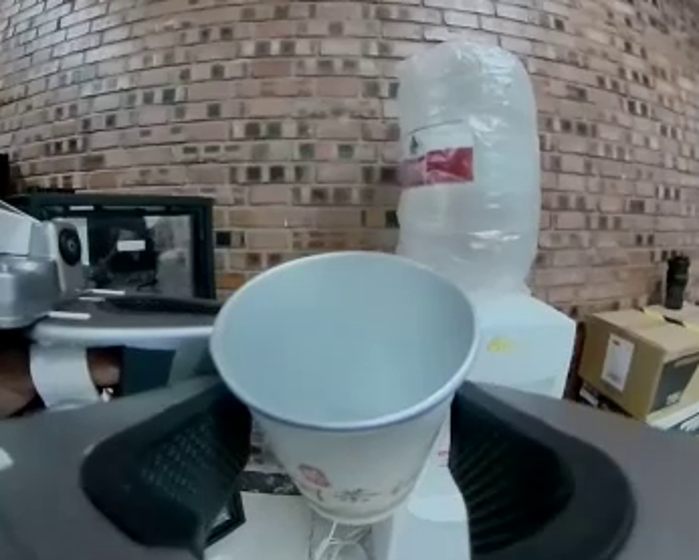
Input: Where in the image do you see the white paper cup, and how far from the camera (in cm)?
Output: (x=346, y=352), 10.4 centimetres
